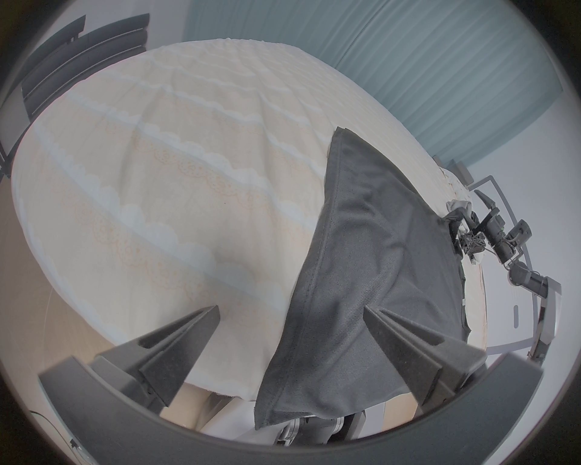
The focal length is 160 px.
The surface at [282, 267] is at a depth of 11.9 centimetres.
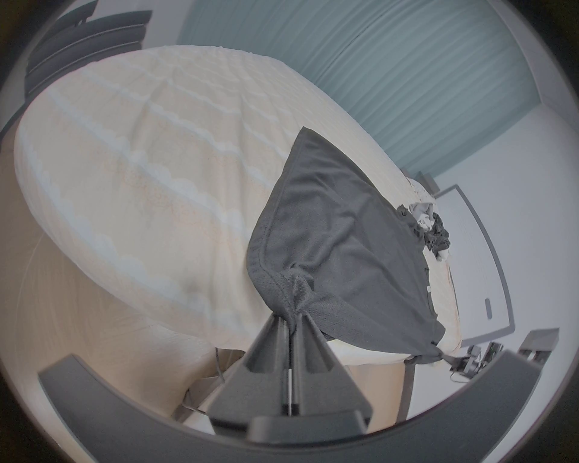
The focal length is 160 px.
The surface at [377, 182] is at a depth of 48.0 centimetres.
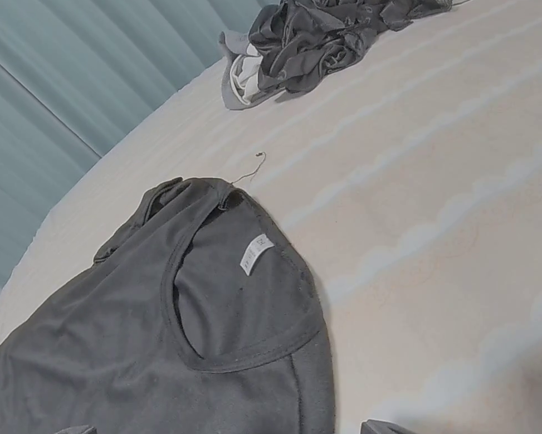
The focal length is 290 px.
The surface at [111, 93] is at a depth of 139.7 centimetres.
